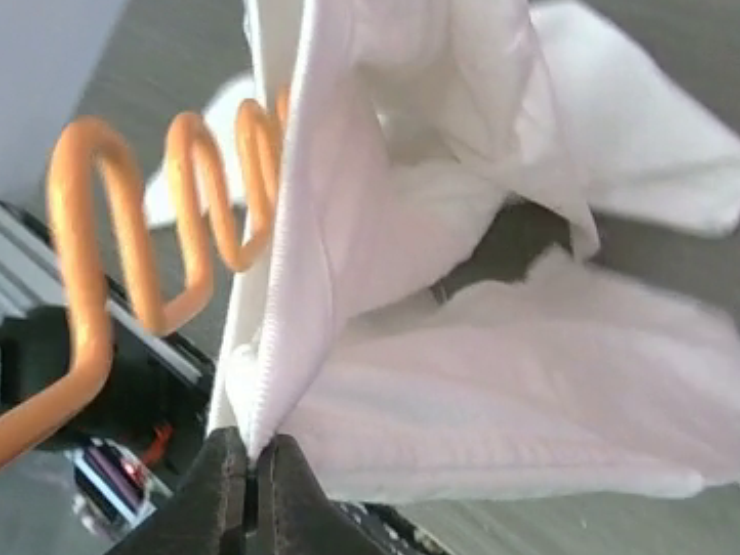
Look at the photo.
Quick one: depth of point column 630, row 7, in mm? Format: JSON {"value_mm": 486}
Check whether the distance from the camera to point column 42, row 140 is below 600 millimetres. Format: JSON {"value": false}
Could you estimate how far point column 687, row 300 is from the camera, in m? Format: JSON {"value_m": 0.431}
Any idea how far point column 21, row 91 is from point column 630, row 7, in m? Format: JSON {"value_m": 0.525}
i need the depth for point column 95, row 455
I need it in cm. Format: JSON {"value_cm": 60.7}
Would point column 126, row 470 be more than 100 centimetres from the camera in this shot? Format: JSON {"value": false}
